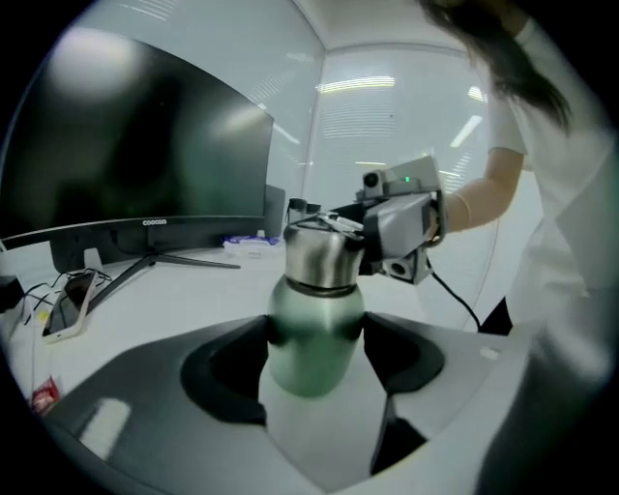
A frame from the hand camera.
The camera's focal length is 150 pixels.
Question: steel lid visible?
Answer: yes

